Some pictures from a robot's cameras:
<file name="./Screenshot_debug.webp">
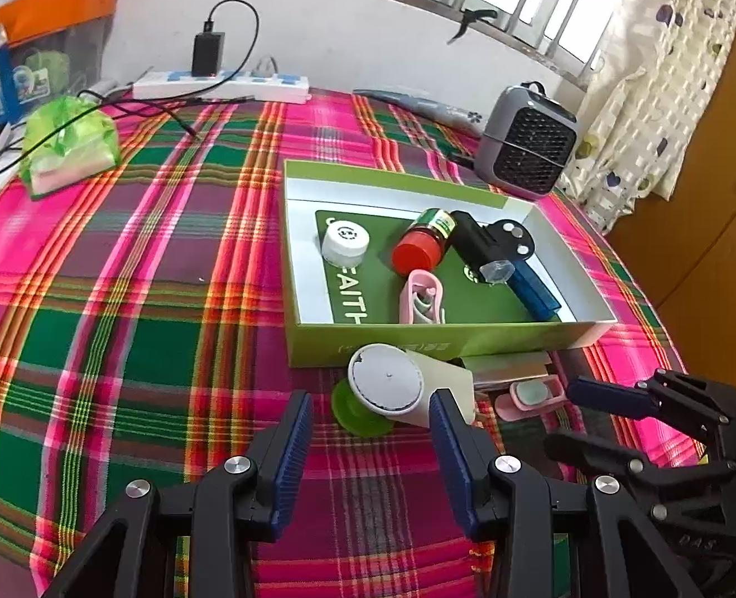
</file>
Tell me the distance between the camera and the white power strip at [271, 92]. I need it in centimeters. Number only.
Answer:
39.1
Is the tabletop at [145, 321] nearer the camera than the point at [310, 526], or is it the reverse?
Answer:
point at [310, 526]
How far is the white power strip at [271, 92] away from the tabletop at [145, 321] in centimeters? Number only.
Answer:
37.5
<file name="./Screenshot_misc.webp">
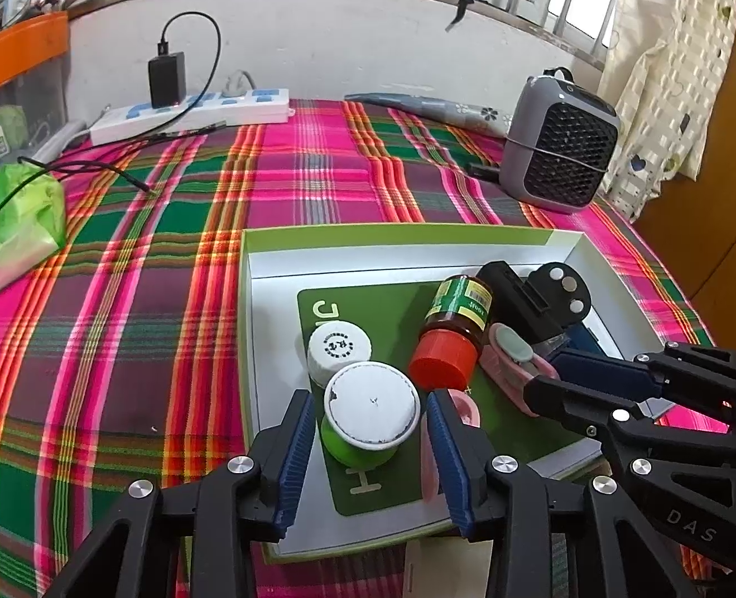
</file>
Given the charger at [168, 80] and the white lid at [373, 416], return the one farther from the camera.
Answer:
charger
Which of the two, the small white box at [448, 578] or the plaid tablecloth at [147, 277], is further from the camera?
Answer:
plaid tablecloth
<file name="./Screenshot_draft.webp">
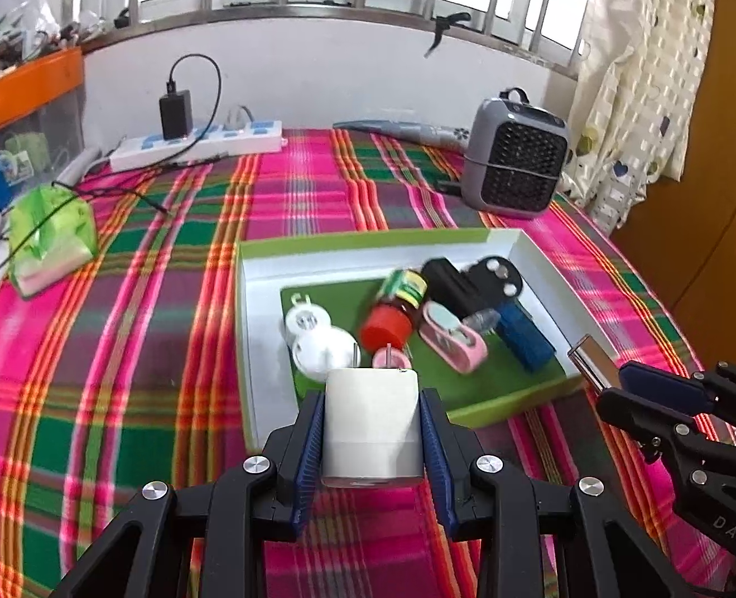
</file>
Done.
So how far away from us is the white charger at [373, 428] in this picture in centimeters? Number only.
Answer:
10.4
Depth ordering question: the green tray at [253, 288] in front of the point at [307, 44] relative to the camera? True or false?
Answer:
True
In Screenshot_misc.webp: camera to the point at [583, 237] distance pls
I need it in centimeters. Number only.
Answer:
22.5
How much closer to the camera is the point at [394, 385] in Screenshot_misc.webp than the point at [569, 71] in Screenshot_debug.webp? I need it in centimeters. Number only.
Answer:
51.5
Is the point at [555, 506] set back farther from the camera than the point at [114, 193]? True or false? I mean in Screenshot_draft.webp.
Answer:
False
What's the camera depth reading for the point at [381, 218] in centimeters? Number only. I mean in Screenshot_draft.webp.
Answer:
33.0
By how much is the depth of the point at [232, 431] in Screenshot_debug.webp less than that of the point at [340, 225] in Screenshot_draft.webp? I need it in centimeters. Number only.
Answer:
17.6
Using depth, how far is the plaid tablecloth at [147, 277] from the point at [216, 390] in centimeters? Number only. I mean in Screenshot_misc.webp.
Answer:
9.1
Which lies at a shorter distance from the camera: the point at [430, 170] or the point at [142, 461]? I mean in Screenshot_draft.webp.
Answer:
point at [142, 461]
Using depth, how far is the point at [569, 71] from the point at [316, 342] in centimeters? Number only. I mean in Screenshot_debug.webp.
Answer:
95.9
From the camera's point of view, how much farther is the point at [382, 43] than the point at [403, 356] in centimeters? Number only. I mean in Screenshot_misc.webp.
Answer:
30.8
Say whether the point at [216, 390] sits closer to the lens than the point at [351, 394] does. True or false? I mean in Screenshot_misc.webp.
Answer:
False
